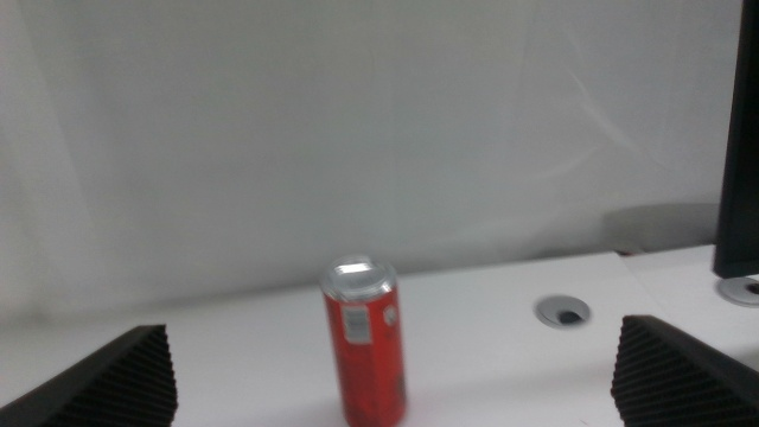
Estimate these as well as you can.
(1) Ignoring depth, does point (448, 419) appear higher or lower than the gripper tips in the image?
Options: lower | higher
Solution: lower
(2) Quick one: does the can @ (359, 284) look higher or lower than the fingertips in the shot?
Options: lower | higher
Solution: higher
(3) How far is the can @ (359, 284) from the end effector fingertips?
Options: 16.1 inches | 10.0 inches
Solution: 10.0 inches
